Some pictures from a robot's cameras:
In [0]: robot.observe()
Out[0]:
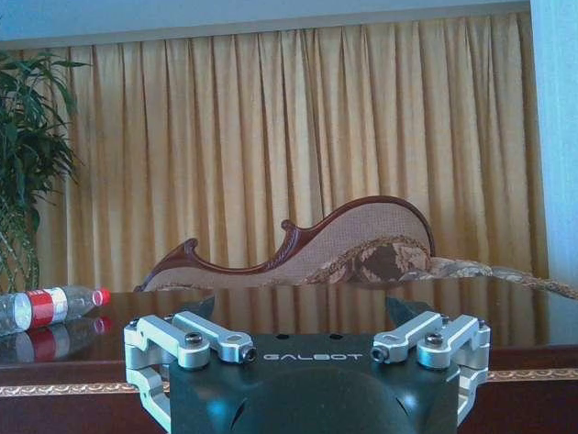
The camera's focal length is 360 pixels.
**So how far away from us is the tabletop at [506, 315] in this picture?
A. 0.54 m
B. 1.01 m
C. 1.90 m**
A

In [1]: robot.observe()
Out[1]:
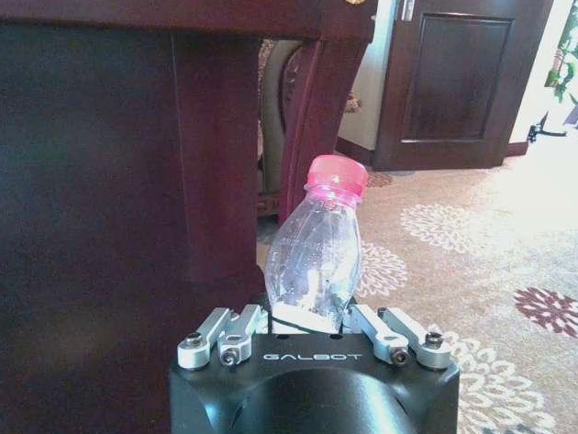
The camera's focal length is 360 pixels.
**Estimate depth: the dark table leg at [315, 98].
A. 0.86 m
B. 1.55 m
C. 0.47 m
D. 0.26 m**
C

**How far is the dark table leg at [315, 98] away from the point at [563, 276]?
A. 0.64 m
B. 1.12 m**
B

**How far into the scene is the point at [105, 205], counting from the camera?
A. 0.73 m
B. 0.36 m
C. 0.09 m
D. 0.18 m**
A

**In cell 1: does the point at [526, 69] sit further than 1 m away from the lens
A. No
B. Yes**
B

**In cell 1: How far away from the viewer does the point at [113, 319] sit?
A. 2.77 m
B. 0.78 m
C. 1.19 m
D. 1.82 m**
B

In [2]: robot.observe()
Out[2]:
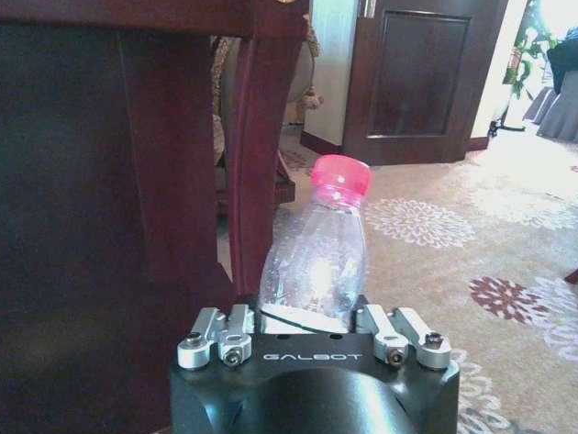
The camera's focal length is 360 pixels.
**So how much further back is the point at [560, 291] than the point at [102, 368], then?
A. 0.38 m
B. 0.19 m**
A

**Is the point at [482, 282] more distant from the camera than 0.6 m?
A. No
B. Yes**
B

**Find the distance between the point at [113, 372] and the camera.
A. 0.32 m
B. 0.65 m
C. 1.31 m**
B

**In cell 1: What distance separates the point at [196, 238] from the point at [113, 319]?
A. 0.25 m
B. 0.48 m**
A

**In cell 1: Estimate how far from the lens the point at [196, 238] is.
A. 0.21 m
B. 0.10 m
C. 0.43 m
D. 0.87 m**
D

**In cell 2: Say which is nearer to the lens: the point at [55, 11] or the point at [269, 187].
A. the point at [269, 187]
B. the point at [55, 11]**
B

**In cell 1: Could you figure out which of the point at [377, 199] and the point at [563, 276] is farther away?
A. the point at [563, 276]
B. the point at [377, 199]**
B

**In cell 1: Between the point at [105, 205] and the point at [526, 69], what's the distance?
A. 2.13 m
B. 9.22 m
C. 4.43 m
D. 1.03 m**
A

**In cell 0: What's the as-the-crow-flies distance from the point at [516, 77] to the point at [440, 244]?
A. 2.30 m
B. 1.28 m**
B

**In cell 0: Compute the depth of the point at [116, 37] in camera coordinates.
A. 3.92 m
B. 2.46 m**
B

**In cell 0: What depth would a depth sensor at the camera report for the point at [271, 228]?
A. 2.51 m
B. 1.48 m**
A

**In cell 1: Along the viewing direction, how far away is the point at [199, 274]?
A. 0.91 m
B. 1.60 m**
A

